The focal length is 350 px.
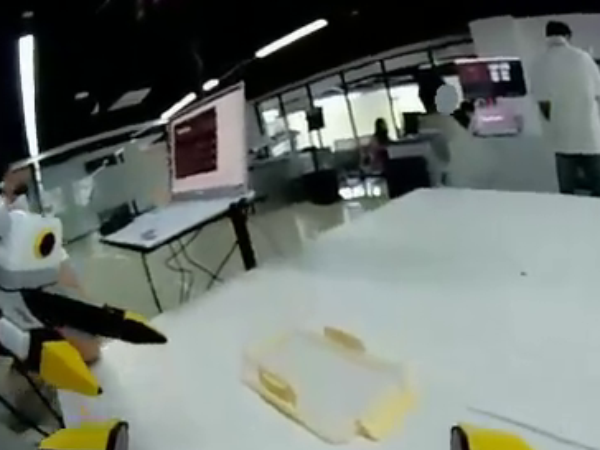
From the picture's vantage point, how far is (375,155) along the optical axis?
5046 mm

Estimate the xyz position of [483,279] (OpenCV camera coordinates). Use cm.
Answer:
(27.4, 7.2, 46.6)

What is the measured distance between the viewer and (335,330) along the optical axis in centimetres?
36.4

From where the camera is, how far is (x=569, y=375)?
0.239 m

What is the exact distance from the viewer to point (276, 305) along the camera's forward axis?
0.534 m

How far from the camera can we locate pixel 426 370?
31.4 cm

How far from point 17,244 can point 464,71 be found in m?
3.540

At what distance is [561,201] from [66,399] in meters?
1.159

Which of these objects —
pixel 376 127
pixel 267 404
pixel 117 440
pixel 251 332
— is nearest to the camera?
pixel 117 440

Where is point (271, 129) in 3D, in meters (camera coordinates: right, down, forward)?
(-0.460, -1.604, 5.684)

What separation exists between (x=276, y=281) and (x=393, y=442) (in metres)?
0.421

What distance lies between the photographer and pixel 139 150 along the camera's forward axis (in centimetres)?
489.8

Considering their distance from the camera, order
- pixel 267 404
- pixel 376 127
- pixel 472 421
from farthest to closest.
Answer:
pixel 376 127 > pixel 267 404 > pixel 472 421

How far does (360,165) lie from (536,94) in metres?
3.231

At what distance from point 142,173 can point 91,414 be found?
507.0 cm

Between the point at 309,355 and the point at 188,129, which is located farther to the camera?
the point at 188,129

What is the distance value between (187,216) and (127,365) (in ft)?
1.116

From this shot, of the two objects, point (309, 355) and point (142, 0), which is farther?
point (142, 0)

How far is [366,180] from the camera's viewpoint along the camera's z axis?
5.032 meters

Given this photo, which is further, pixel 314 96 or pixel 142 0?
pixel 314 96

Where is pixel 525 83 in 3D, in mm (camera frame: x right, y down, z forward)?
(2079, -1395, 2578)

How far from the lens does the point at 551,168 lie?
113.6 centimetres

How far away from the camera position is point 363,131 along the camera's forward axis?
205.33 inches
